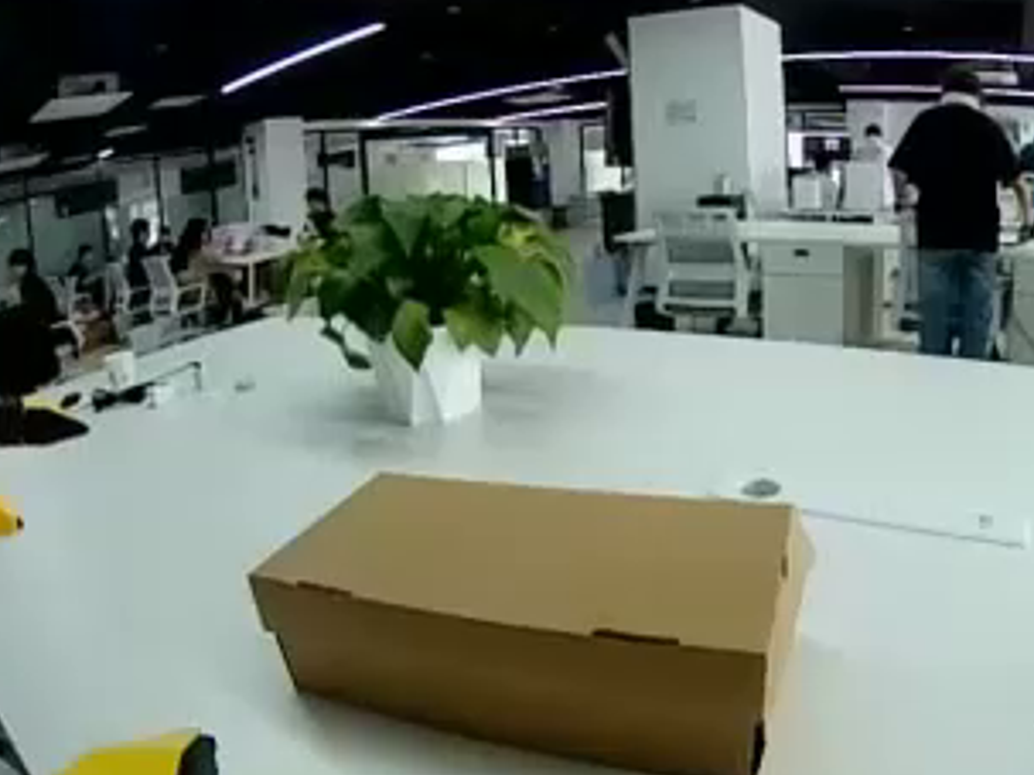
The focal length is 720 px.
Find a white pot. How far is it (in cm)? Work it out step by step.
Location: (438, 390)
Opposite edges: (381, 388), (478, 370)
Size in the image = √((478 - 381)² + (388 - 370)²) = 99 px
Real size ≈ 13.0 cm
Depth = focal length · real size / size in the image = 720 · 13.0 / 99 = 94.5 cm
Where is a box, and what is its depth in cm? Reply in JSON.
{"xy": [581, 626], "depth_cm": 32.7}
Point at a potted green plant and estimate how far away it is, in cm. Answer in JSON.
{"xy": [438, 278], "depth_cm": 80.9}
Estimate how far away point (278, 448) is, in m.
0.850
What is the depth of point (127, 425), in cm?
98.9
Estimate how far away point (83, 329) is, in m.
4.334
